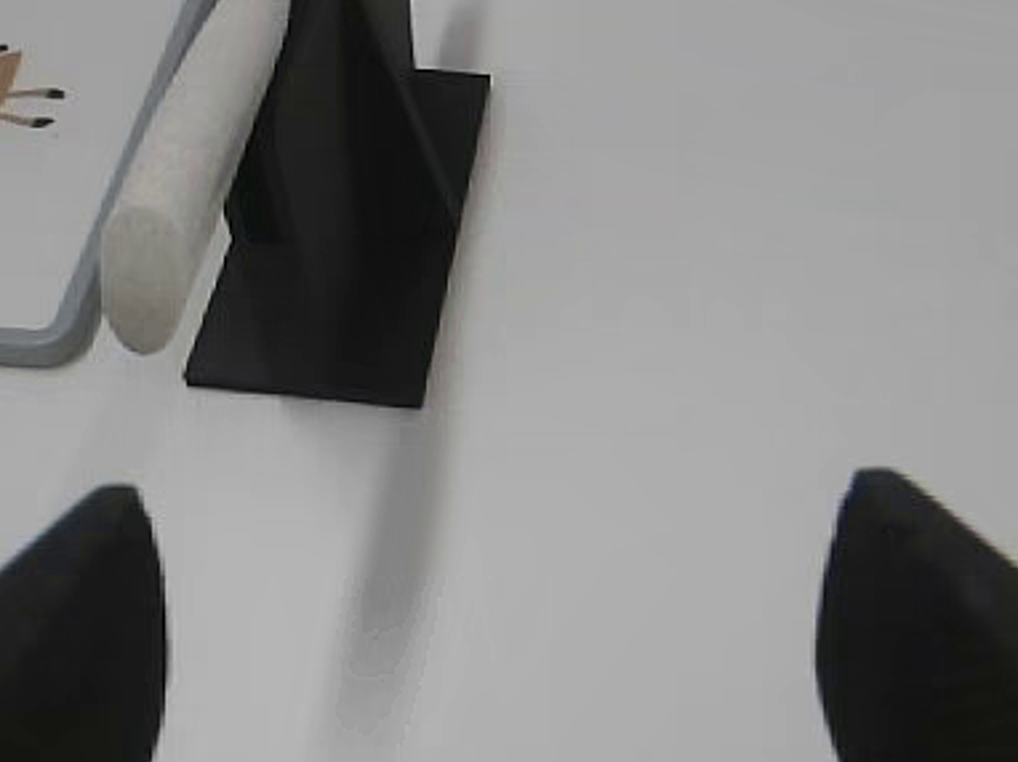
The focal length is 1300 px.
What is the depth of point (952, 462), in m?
0.40
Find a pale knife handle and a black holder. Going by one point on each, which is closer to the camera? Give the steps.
Pale knife handle: at (166, 214), depth ≈ 26.4 cm
Black holder: at (361, 150), depth ≈ 41.1 cm
Comparison: 26.4 < 41.1
Closer to the camera: pale knife handle
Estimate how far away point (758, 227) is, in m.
0.46
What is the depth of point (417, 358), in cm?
41.7
